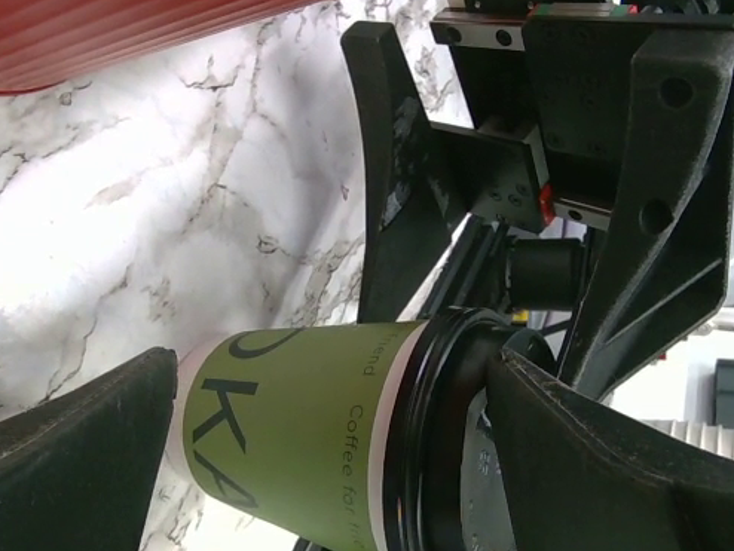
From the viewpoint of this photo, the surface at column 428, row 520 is 149 mm away.
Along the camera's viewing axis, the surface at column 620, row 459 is 78 mm out.
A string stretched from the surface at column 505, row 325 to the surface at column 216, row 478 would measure 110 mm.
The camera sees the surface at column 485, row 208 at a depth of 258 mm.
